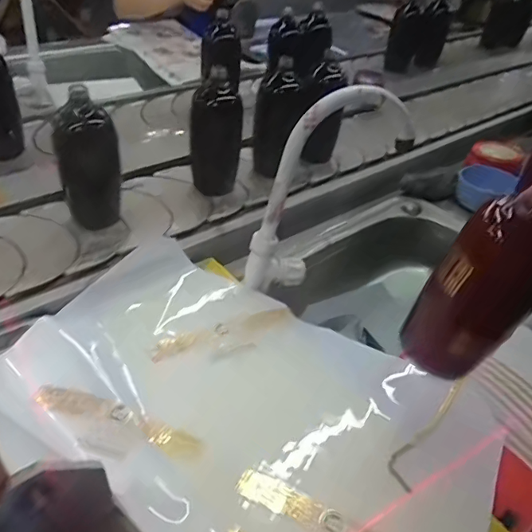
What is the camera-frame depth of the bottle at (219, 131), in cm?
78.7
